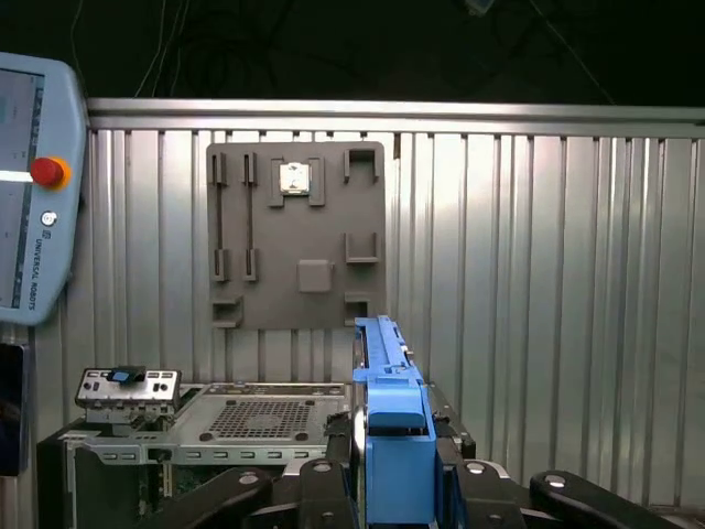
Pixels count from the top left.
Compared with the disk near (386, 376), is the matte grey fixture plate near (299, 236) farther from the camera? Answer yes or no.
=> Yes
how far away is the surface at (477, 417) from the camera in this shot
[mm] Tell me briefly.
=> I'd say 528 mm.
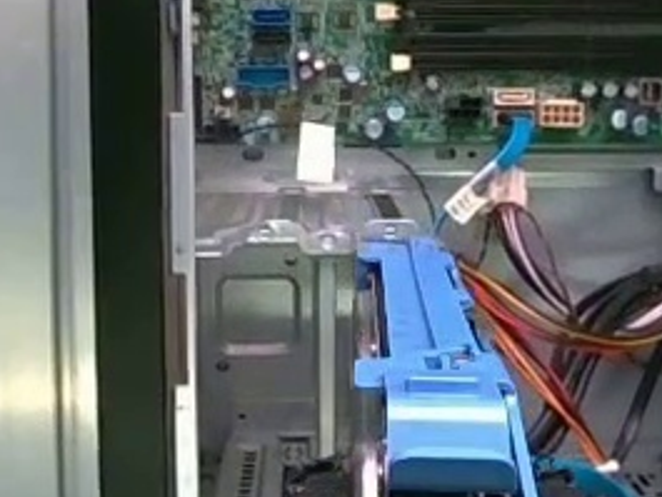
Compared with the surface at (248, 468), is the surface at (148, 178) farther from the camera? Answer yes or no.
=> No
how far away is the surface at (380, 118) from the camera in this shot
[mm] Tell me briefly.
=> I'd say 420 mm.
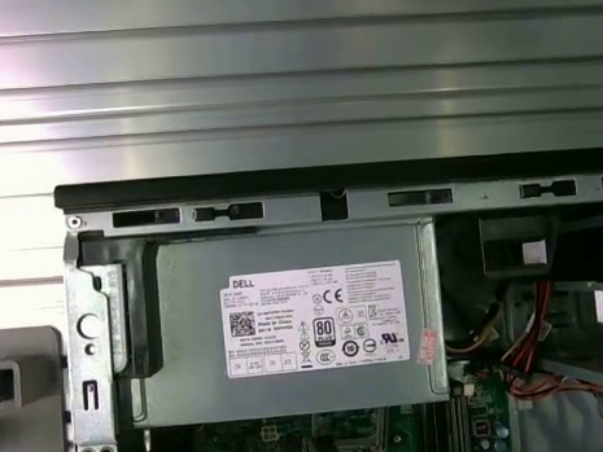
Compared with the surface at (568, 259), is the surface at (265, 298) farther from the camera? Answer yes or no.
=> No
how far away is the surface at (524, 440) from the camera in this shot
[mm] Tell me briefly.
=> I'd say 367 mm.
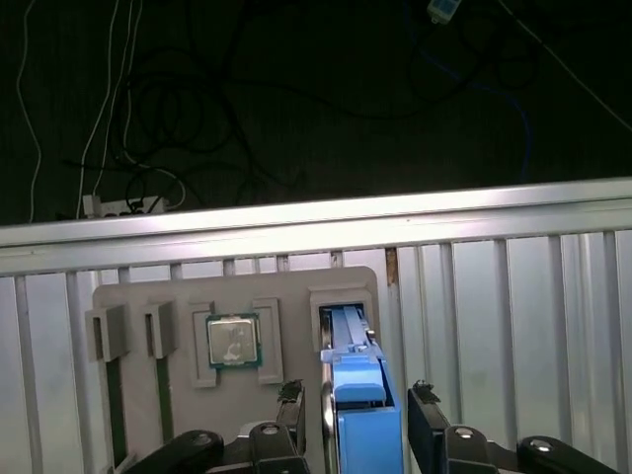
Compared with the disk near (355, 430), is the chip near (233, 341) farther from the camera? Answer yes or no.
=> Yes
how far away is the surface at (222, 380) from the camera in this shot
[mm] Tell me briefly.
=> I'd say 280 mm.
